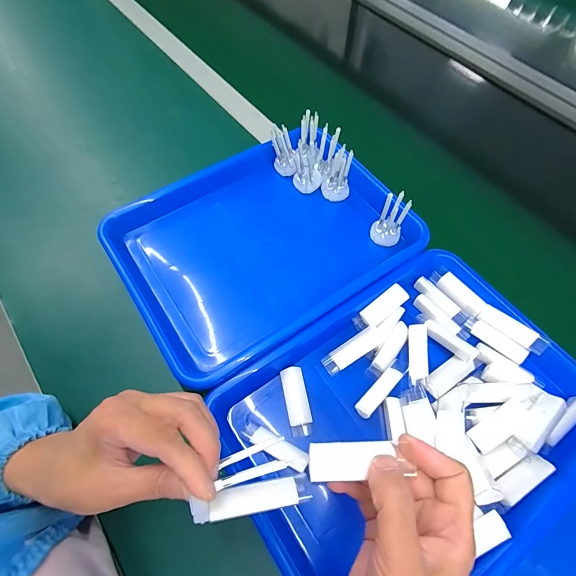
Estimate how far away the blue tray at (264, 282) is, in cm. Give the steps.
Edge pixels: (147, 326), (377, 178)
Actual size ≈ 33.5 cm
Size in pixels = √((377 − 147)² + (326 − 178)²) = 274 px
Focal length ≈ 340 px
Depth = focal length × actual size / size in pixels = 340 × 33.5 / 274 = 41.6 cm
